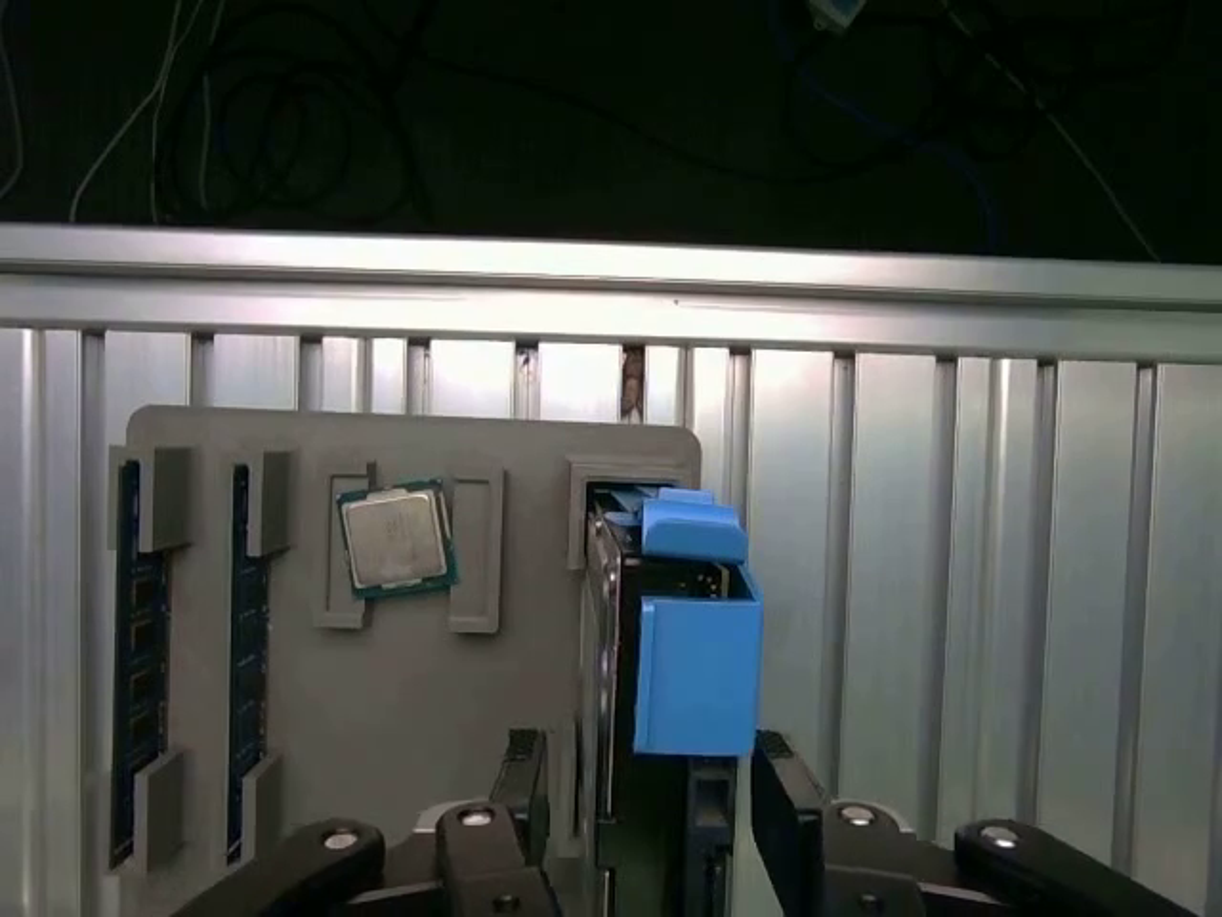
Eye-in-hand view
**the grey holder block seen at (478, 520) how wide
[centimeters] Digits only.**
1.6

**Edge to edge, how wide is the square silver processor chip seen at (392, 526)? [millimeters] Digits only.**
33

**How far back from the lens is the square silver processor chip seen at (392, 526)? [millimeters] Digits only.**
261

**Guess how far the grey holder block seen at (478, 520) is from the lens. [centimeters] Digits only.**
26.8

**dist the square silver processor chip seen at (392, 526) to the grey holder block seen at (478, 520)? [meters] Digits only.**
0.029

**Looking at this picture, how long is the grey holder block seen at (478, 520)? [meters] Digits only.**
0.058

